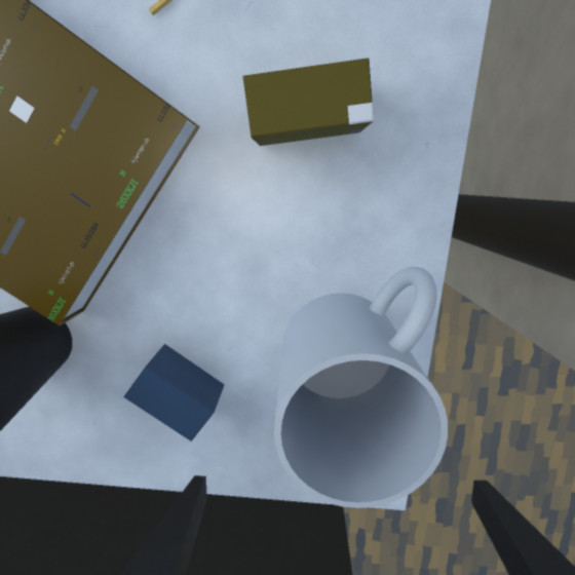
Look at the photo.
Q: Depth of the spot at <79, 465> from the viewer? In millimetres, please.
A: ~318 mm
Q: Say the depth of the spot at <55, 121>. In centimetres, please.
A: ~23.1 cm
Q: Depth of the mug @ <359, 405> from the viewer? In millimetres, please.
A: ~281 mm
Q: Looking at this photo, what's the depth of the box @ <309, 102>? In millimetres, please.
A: ~207 mm
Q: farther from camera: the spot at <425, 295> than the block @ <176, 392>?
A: no
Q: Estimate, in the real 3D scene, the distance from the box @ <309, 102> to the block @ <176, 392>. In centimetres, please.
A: ~17.9 cm
